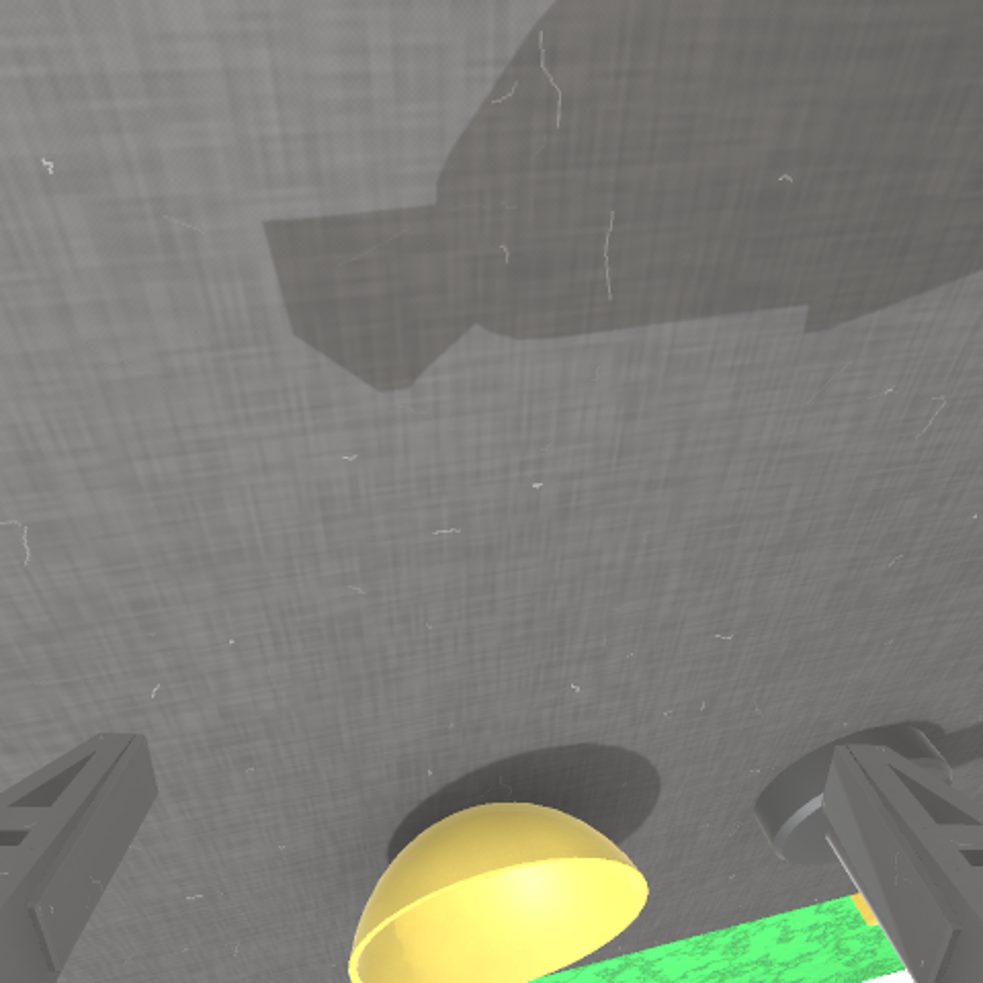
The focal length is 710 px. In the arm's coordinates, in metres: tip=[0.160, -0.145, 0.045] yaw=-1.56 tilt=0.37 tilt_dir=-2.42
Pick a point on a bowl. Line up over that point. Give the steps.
Bowl: at (496, 910)
Spot straight below the gripper: (385, 396)
Offset right in the image ≈ 0.025 m
Offset up in the image ≈ -0.262 m
Image right, in the arm's axes = (cos(yaw), sin(yaw)) = (cos(-1.56), sin(-1.56)) = (0.011, -1.000)
Image up, in the arm's axes = (-sin(yaw), cos(yaw)) = (1.000, 0.011)
Move = offset right * image right + offset up * image up = 0.025 * (0.011, -1.000) + (-0.262) * (1.000, 0.011) = (-0.262, -0.028) m
Target = tip + move = (0.160, -0.145) + (-0.262, -0.028) = (-0.102, -0.173) m
Distance to move = sqrt((-0.262)^2 + (-0.028)^2) = 0.263 m
Already lined up (within 0.02 m)? 0.263 >= 0.02, so no
